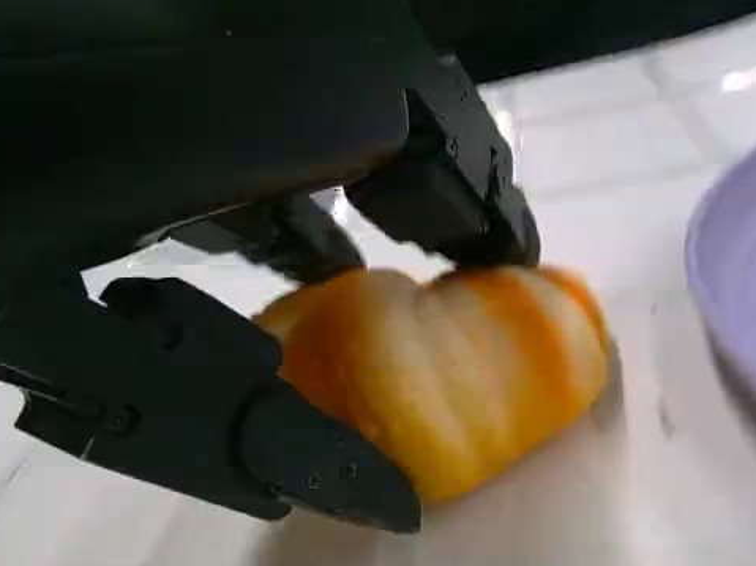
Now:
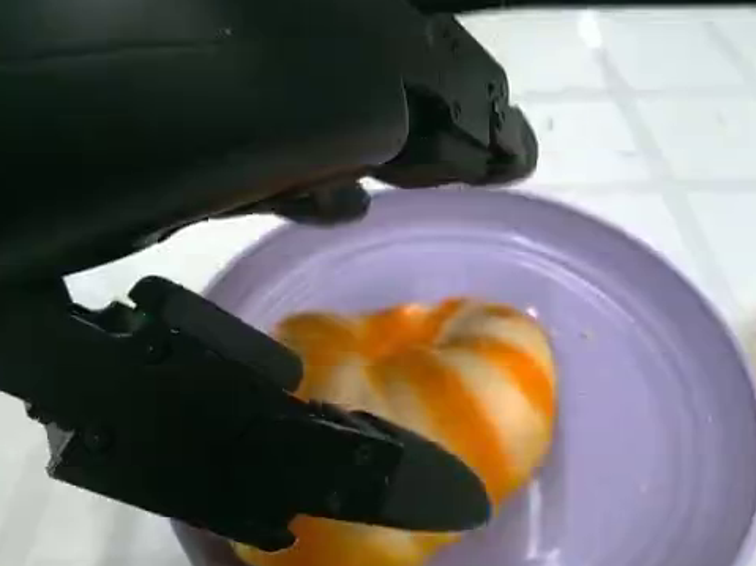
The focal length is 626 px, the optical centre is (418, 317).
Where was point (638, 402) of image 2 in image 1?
out of view
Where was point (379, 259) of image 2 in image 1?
out of view
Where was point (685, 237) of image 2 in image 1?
out of view
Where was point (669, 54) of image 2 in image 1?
out of view
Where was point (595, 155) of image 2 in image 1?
out of view
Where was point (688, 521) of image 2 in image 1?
out of view
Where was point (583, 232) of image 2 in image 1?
out of view
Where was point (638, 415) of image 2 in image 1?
out of view
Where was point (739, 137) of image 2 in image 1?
out of view
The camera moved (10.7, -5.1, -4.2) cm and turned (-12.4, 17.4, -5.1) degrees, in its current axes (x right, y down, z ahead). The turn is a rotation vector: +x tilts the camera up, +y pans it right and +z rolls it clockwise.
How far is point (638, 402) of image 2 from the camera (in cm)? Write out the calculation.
Match in image 1: out of view, so can't triangulate
Estimated depth ≈ 22.3 cm
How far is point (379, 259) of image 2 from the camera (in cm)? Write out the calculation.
Match in image 1: out of view, so can't triangulate
Estimated depth ≈ 26.3 cm
